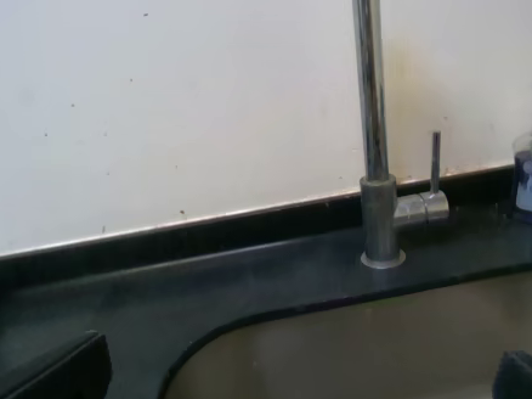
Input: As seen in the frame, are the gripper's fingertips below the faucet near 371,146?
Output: yes
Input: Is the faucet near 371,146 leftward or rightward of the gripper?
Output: right
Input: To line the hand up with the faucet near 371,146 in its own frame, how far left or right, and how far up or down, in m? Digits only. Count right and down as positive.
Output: 0.064, 0.048
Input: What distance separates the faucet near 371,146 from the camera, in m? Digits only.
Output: 0.408
